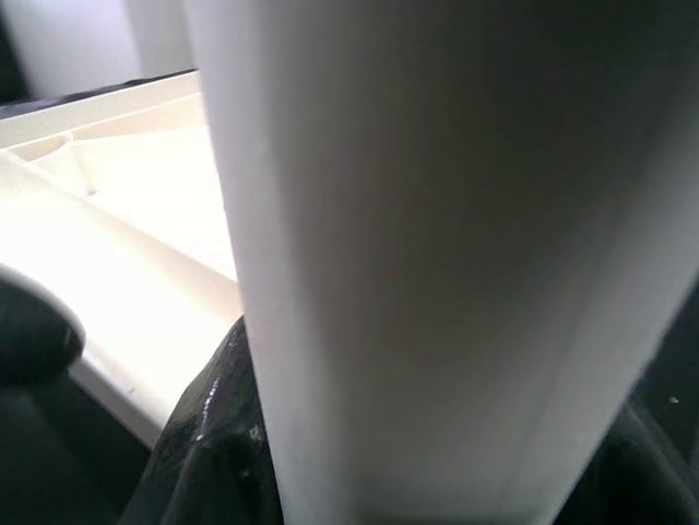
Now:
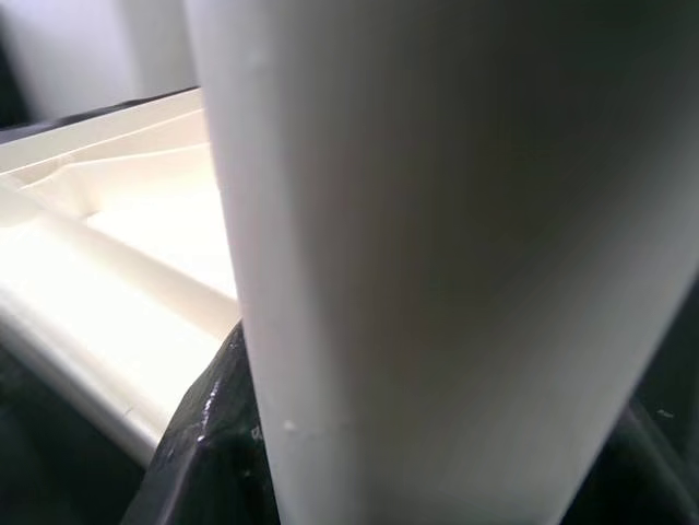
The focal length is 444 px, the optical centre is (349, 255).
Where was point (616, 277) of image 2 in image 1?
out of view
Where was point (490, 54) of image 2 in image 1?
out of view
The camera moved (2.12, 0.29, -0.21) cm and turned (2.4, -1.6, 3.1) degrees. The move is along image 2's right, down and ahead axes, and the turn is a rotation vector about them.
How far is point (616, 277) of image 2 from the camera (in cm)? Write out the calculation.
Same point in image 1: out of view, so can't triangulate
Depth by eye ≈ 5.5 cm
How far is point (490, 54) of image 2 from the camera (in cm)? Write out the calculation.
Same point in image 1: out of view, so can't triangulate
Depth by eye ≈ 4.2 cm
